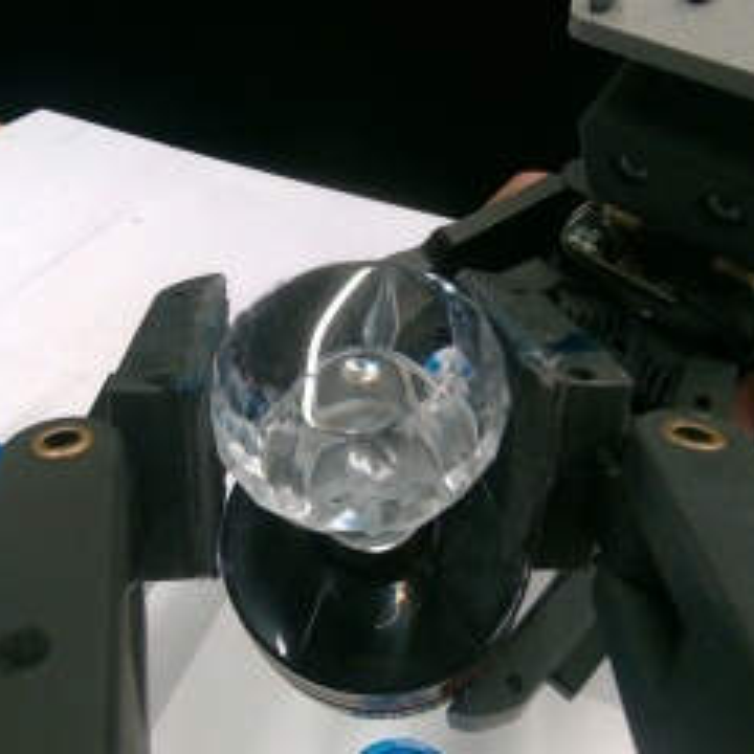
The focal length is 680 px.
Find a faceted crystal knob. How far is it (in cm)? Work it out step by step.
Location: (359, 400)
Edges: (244, 485), (476, 311)
Apparent size = sqrt((476 - 244)^2 + (485 - 311)^2) = 290 px
Real size: about 3.9 cm
Depth = focal length * real size / apparent size = 680 * 3.9 / 290 = 9.1 cm
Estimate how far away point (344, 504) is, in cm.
8.4
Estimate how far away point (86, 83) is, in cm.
94.2
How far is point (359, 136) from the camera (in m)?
0.777
